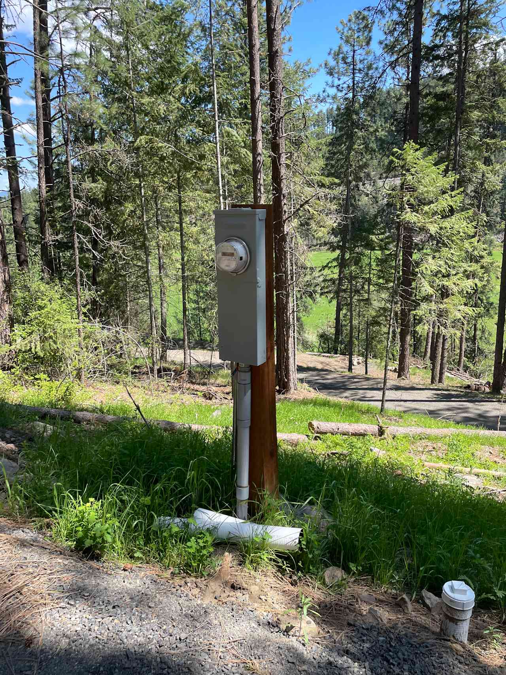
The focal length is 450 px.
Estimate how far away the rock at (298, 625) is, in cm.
205.1
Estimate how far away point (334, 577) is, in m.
2.410
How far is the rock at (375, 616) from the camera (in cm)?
215.8
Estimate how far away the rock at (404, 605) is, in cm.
229.1
